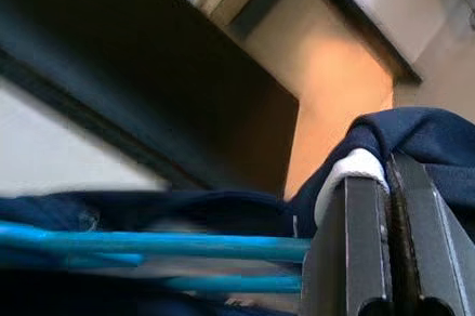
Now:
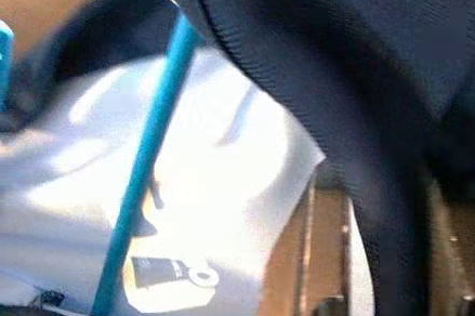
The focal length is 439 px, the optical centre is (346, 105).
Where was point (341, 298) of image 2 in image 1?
on the gripper
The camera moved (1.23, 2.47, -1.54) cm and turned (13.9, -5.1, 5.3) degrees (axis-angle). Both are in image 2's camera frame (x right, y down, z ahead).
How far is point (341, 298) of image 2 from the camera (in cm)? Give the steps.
In image 1: it moves with the camera, so can't triangulate
Depth by eye ≈ 5.8 cm
